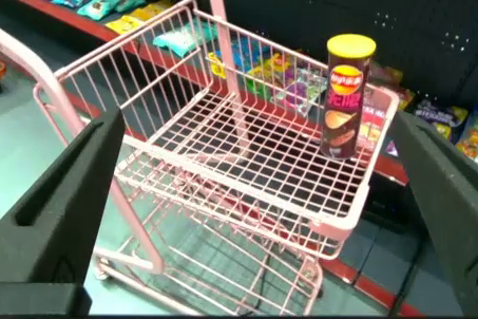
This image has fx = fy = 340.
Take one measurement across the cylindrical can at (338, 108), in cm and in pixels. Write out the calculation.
Real span ≈ 21.0 cm
Endpoints: (329, 157), (353, 33)
Apparent span = √((353 − 329)² + (157 − 33)²) = 126 px
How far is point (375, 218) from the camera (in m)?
1.079
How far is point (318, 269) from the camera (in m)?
0.954
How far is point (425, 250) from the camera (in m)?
1.037
